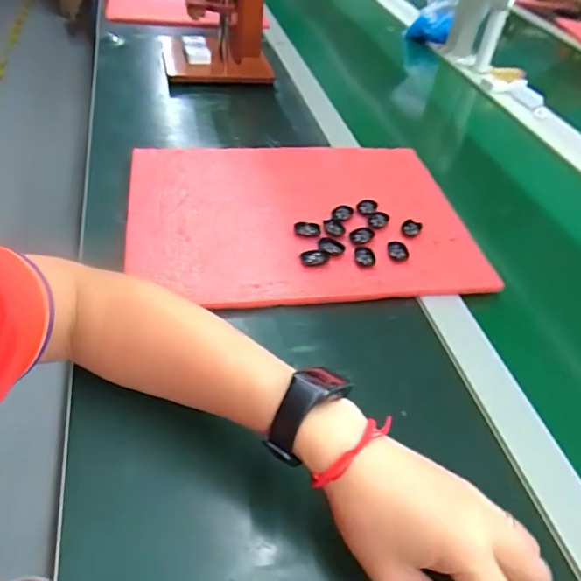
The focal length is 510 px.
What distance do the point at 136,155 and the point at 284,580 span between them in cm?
46.6

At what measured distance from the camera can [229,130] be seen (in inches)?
33.89

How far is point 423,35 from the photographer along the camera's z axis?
3.511ft

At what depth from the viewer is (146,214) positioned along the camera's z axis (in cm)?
49.2

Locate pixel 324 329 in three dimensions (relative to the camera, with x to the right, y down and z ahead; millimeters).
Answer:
(29, 33, 434)

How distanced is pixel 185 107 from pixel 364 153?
37.2 cm

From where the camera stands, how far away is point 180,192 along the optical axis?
53.6 cm

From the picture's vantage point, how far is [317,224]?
50.6 cm

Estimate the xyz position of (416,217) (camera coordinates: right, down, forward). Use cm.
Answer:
(13.3, -7.7, 53.1)

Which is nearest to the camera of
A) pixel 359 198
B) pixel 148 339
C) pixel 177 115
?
pixel 148 339

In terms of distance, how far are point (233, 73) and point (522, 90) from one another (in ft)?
1.626

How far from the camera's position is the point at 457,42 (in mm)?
1010

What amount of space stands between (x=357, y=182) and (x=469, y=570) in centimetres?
40.4

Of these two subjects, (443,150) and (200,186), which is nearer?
(200,186)

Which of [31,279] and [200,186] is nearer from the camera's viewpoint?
[31,279]

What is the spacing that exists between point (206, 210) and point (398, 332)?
23.2 centimetres

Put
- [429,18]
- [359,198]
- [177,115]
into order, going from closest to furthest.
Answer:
[359,198] < [177,115] < [429,18]

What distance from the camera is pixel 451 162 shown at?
1.046 metres

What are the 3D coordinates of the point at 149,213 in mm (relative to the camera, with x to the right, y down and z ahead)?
(-138, -75, 493)

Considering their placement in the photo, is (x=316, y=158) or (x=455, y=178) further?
(x=455, y=178)

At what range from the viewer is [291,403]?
10.97 inches

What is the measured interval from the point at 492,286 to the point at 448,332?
2.58 inches

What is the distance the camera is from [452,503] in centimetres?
25.7
